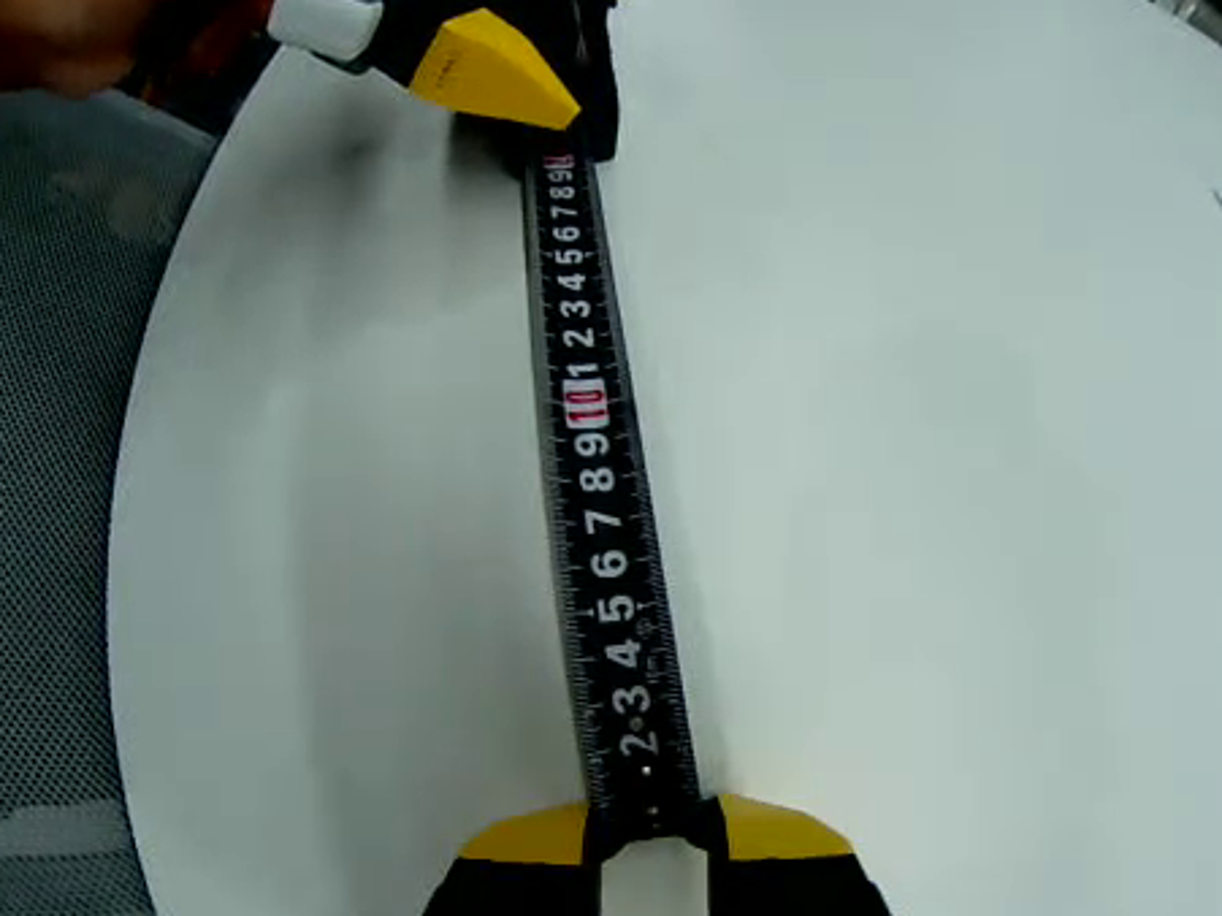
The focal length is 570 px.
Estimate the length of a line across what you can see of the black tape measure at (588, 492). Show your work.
Real size ≈ 2.2 cm
Edges: (549, 499), (645, 483)
Size in the image = √((645 - 549)² + (499 - 483)²) = 97 px
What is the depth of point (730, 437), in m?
0.145
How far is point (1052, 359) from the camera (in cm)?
14.6
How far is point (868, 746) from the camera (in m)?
0.126
